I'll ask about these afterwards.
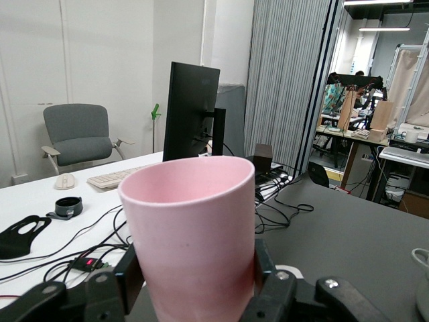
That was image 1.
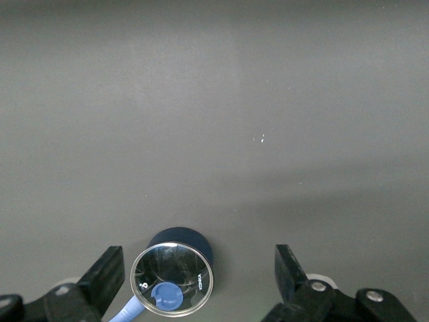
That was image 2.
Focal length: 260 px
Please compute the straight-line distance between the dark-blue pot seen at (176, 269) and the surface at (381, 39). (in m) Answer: 0.621 m
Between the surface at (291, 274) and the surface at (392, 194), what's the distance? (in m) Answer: 0.576 m
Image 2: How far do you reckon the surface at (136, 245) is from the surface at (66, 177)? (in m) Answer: 0.223 m
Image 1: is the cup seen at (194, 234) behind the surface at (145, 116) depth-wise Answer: No
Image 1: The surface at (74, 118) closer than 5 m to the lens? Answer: Yes
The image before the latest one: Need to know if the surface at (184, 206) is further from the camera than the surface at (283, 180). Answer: No
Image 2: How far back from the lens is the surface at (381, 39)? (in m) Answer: 0.514 m
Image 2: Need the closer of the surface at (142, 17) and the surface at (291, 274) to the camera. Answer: The surface at (291, 274)
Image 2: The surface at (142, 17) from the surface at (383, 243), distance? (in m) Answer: 0.718 m
